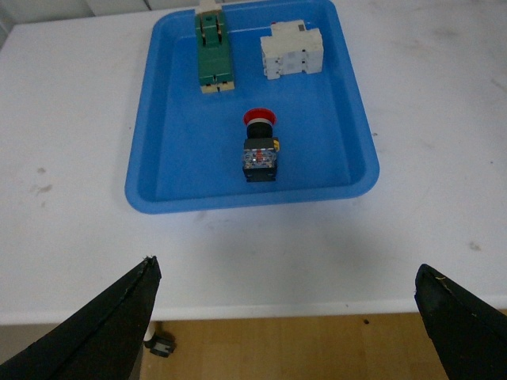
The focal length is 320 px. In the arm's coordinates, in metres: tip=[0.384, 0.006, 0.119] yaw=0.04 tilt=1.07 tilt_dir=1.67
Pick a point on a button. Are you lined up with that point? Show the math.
Button: at (261, 145)
Where the gripper would land if lowered vertically: (284, 339)
Error right in the image ≈ -0.017 m
Error up in the image ≈ 0.184 m
Image right, in the arm's axes = (cos(yaw), sin(yaw)) = (cos(0.04), sin(0.04)) = (0.999, 0.040)
Image up, in the arm's axes = (-sin(yaw), cos(yaw)) = (-0.040, 0.999)
Move = error right × image right + error up × image up = -0.017 × (0.999, 0.040) + 0.184 × (-0.040, 0.999) = (-0.024, 0.183) m
Goal = tip + move = (0.384, 0.006) + (-0.024, 0.183) = (0.360, 0.189) m
Length of the move = √((-0.024)² + 0.183²) = 0.185 m
Lined up (within 0.02 m)? 0.185 ≥ 0.02, so no
